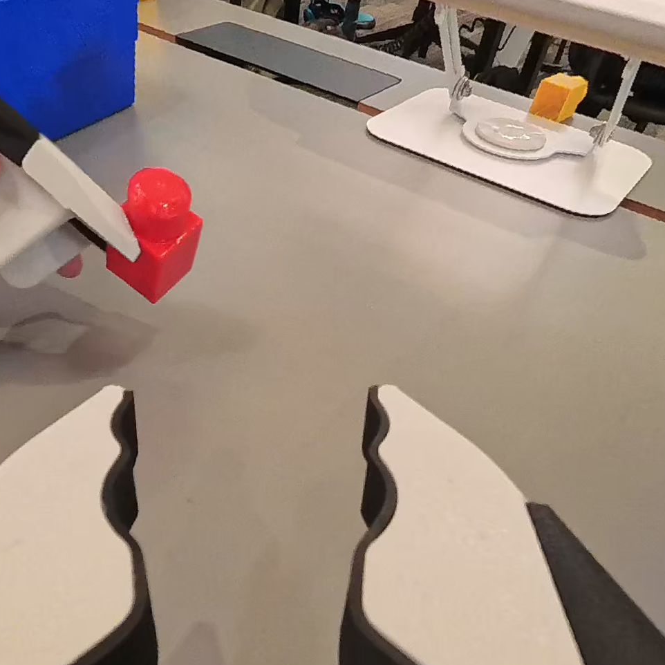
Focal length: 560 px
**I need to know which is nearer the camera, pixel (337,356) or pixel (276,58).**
Pixel (337,356) is closer.

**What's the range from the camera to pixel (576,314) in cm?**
About 38.7 cm from the camera.

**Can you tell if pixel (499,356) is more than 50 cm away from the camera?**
no

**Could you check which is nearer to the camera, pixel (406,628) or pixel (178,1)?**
Pixel (406,628).

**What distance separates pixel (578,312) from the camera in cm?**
The depth is 38.9 cm.

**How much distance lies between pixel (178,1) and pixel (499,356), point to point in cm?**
That's roughly 72.5 cm.

